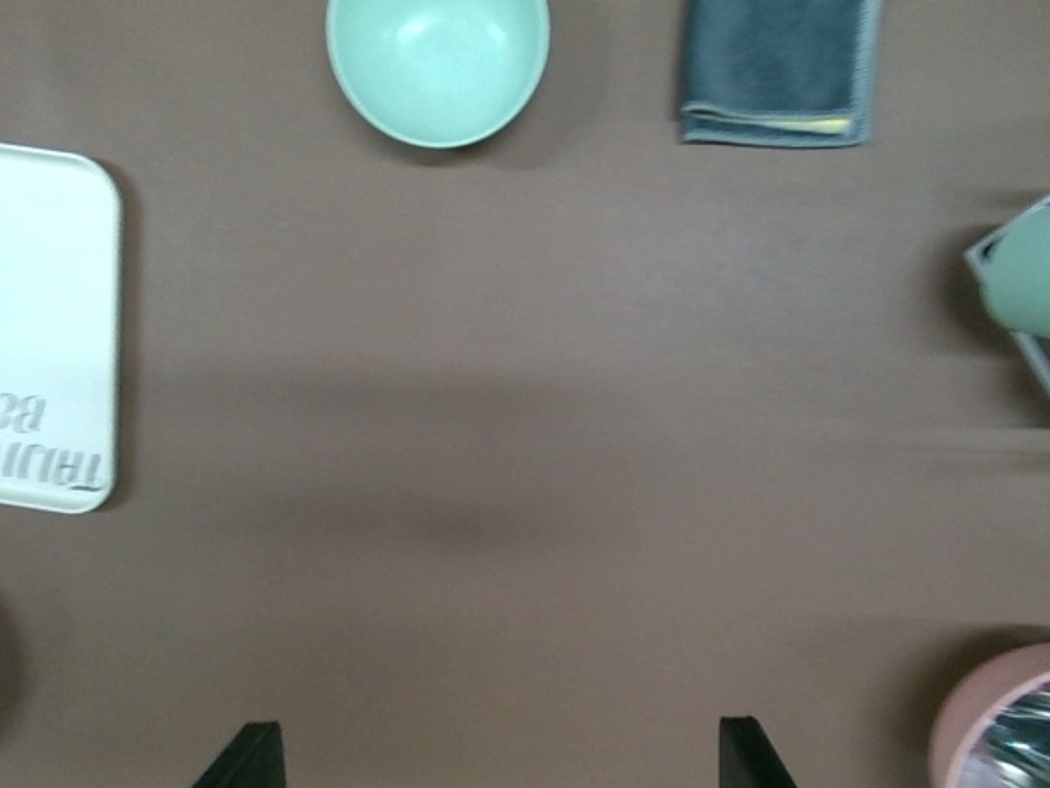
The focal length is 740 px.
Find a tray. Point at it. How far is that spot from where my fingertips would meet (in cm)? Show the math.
Where the fingertips would meet: at (503, 729), depth ≈ 16.4 cm
Tray: at (27, 218), depth ≈ 53.5 cm
Forward = object depth - fingertip depth = 53.5 - 16.4 = 37.1 cm
Right of the fingertips ≈ -37.3 cm
Down from the fingertips ≈ -23.7 cm
Total distance = √(forward² + right² + down²) = √(37.1² + (-37.3)² + (-23.7)²) = 57.7 cm
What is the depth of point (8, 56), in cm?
51.8
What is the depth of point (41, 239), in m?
0.54
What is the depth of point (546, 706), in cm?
59.0
